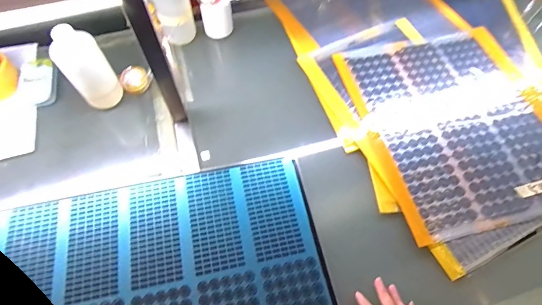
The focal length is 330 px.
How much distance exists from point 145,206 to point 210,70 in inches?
15.43

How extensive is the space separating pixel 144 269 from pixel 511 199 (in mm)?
637

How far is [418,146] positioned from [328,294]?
0.321m

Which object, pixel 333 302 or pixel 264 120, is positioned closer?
pixel 333 302

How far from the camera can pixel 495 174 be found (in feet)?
1.971

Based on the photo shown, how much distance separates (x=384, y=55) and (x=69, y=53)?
2.070 feet

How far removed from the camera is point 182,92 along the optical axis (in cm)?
68.2

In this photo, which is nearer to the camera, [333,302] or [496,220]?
[333,302]

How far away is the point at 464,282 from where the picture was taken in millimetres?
524

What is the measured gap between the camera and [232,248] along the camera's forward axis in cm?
54.3

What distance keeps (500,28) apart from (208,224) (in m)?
0.806

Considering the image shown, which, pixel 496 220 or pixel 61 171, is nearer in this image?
pixel 496 220

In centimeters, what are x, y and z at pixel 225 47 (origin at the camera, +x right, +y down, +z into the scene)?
(-11.2, -25.6, 80.7)

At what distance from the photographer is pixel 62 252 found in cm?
55.5

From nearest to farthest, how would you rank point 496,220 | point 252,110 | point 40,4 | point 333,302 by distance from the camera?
point 40,4, point 333,302, point 496,220, point 252,110

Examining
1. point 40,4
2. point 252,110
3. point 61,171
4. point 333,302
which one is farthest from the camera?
point 252,110

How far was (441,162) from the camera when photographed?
610mm

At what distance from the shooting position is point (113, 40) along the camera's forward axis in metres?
0.784

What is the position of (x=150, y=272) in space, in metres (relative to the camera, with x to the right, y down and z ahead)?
(-0.192, 0.192, 0.528)

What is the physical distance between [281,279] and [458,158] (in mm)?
393

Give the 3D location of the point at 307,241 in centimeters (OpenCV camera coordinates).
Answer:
(6.0, 14.8, 54.8)

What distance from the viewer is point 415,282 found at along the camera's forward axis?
52.6cm

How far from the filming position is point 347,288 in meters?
0.532
